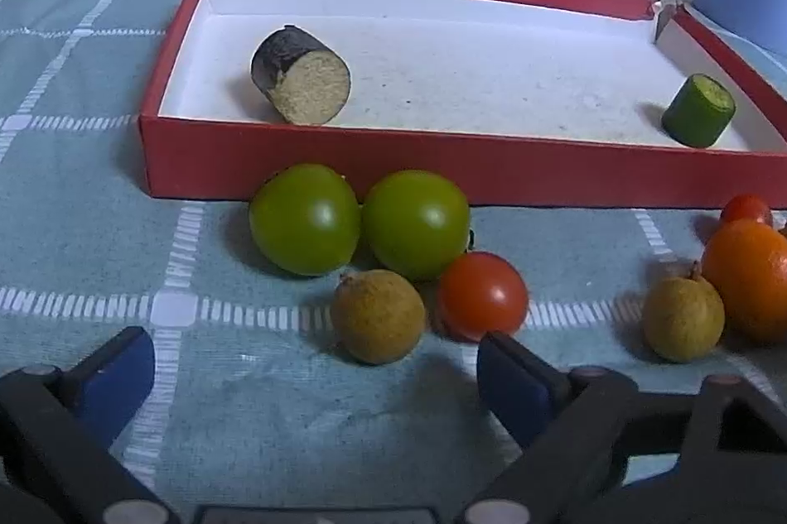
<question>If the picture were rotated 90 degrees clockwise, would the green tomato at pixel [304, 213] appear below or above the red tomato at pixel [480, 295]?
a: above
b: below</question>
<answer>a</answer>
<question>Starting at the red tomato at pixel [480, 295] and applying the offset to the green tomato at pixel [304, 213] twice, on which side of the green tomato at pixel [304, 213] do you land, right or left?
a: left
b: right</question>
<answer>a</answer>
